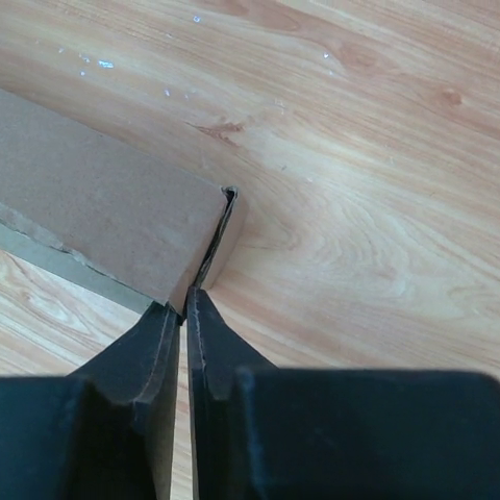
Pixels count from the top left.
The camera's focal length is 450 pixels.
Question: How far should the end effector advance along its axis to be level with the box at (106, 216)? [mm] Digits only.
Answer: 8

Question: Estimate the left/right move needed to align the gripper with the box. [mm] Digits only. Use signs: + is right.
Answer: -17

